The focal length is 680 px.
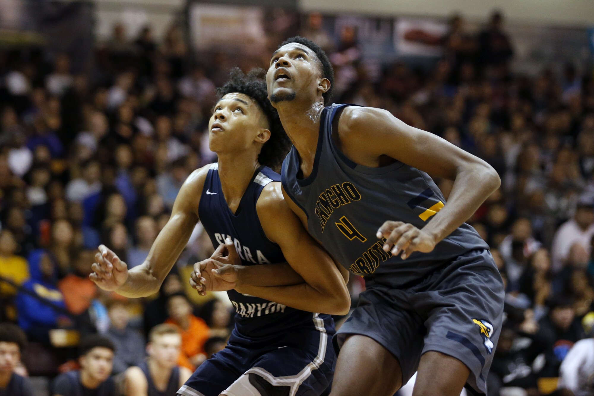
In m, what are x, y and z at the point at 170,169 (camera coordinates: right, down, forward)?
(-1.75, -0.40, 9.45)

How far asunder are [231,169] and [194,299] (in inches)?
168

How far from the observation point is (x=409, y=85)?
13.0 m

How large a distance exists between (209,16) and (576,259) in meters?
7.45

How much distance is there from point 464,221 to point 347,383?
2.79ft

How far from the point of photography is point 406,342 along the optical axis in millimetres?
3088

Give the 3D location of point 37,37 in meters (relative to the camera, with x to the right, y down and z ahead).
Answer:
(-4.66, -2.88, 12.29)

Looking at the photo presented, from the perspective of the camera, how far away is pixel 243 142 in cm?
371

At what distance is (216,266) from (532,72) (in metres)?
12.8

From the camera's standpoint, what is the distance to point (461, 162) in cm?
292

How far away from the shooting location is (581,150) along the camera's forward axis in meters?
11.9

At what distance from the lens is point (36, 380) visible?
625 centimetres

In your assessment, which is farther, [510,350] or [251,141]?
[510,350]

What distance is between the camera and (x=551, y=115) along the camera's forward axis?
41.9 feet

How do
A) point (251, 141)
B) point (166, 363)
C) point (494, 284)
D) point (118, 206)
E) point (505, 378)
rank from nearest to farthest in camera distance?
point (494, 284), point (251, 141), point (166, 363), point (505, 378), point (118, 206)

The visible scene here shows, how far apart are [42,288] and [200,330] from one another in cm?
165

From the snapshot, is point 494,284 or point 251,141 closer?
point 494,284

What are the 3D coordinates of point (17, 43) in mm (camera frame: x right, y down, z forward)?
(-5033, -2785, 12312)

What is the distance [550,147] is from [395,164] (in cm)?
968

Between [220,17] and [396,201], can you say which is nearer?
[396,201]

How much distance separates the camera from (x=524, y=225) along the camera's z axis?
30.5 feet

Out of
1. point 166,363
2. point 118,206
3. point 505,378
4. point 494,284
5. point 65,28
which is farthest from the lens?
point 65,28

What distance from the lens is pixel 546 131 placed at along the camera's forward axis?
1255 cm
